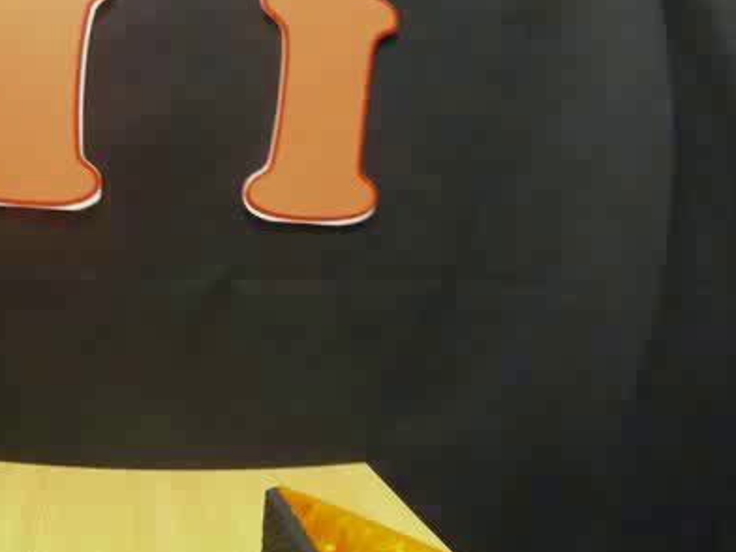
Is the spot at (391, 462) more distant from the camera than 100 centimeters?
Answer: no
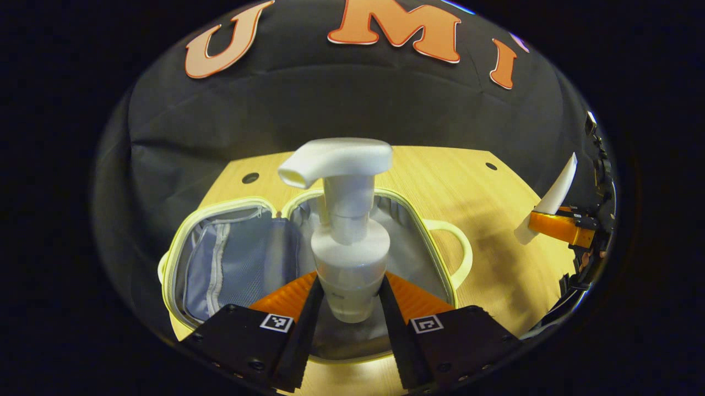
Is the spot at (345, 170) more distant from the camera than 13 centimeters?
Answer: no
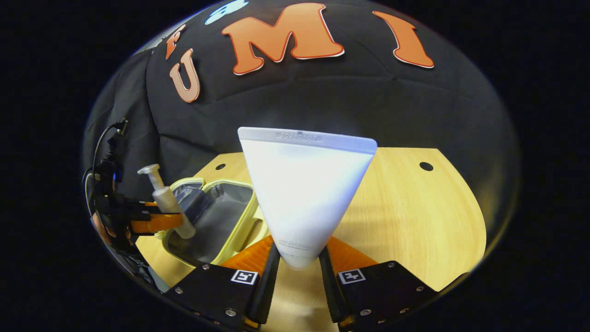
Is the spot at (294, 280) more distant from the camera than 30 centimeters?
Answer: no
